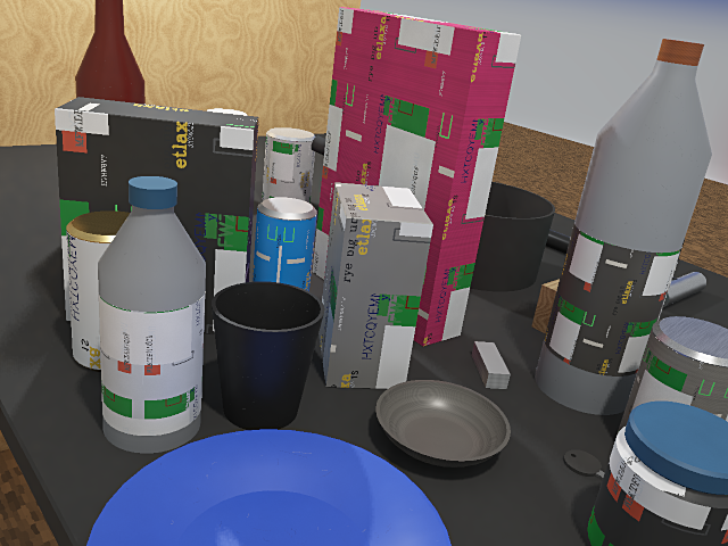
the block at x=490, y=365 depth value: 61.5 cm
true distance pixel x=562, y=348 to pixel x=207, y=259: 32.6 cm
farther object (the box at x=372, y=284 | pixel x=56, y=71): pixel x=56, y=71
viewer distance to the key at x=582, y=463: 51.7 cm
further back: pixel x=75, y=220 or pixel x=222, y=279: pixel x=222, y=279
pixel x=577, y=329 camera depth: 57.2 cm
